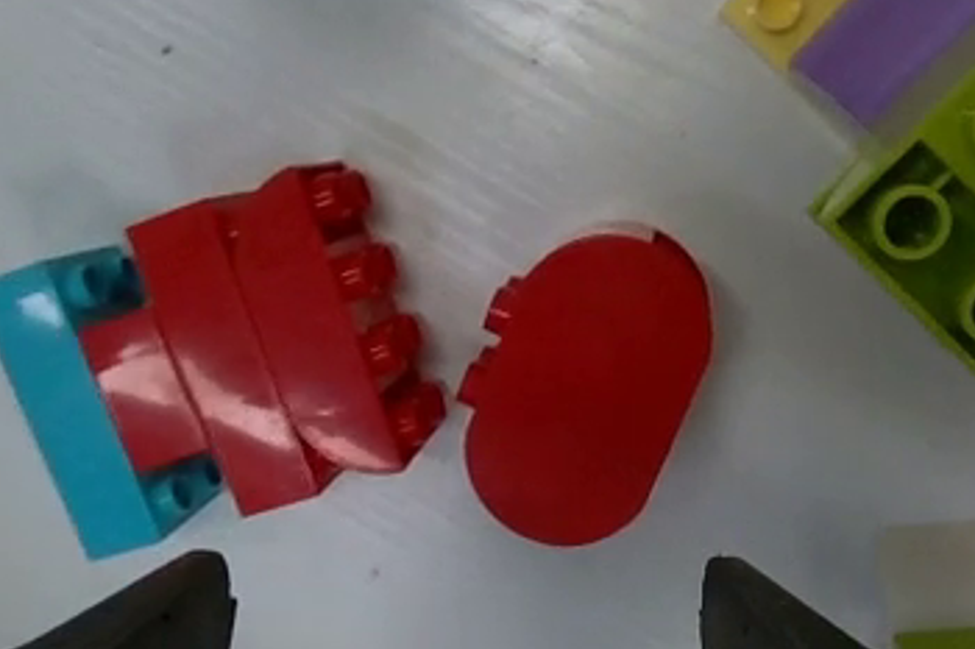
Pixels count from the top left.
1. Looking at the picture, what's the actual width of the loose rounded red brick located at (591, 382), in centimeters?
4.0 cm
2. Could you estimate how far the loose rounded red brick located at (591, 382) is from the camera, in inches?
8.2 in
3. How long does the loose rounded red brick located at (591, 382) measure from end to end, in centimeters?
6.5 cm
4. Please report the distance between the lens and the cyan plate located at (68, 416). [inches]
9.0 in
